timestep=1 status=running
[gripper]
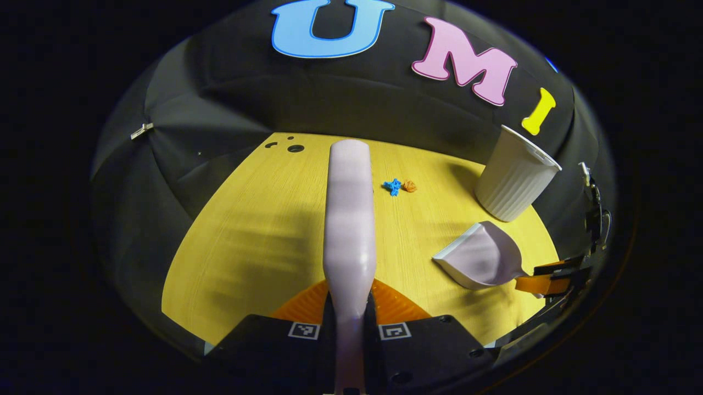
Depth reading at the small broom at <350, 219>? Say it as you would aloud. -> four inches
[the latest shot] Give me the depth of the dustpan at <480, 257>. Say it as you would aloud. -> eleven inches
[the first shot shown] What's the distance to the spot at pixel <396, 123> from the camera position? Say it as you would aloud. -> twenty inches
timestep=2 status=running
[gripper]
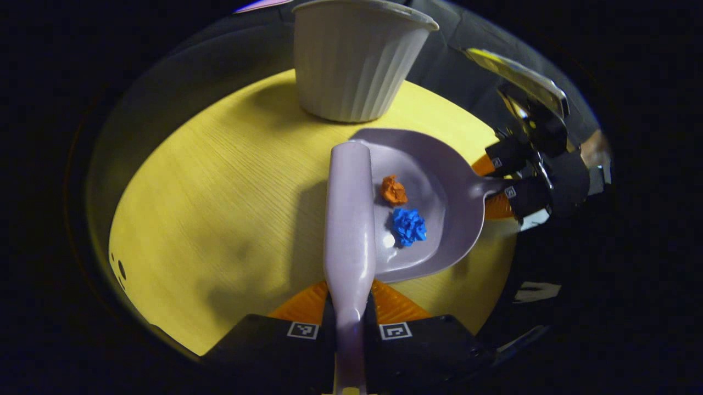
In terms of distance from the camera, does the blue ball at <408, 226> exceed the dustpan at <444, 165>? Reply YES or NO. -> NO
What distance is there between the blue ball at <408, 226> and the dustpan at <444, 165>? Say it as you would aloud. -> four inches
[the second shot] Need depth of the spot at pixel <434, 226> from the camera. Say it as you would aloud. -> eight inches
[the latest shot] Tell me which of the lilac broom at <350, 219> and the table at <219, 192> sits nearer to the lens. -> the lilac broom
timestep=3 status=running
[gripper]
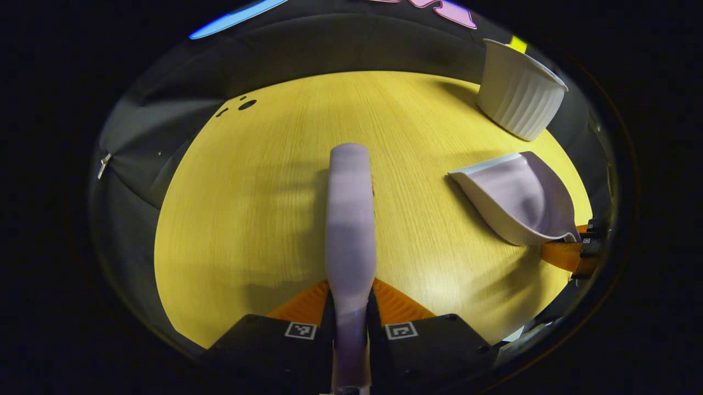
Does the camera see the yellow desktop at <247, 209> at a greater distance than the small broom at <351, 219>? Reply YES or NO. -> YES
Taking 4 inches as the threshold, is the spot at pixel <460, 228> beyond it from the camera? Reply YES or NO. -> YES
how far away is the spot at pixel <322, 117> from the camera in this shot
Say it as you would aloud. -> ten inches
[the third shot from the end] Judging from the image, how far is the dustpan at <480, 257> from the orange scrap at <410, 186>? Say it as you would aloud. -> ten inches
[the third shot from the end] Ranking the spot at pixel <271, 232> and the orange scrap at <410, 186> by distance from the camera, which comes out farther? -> the orange scrap at <410, 186>
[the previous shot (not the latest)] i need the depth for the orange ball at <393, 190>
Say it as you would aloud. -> eight inches
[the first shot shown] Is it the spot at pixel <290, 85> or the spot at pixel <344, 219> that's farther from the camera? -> the spot at pixel <290, 85>
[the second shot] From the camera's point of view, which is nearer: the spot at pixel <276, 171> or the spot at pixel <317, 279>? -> the spot at pixel <317, 279>
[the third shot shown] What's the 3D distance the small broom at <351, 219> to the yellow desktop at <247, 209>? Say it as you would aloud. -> six inches
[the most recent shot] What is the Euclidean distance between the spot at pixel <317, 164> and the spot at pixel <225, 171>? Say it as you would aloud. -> six inches
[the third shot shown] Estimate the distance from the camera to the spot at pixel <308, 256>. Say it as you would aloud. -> six inches
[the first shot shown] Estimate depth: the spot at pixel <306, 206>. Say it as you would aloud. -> thirteen inches
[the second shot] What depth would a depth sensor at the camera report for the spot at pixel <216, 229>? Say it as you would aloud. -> six inches
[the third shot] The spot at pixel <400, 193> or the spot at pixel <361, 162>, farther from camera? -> the spot at pixel <400, 193>
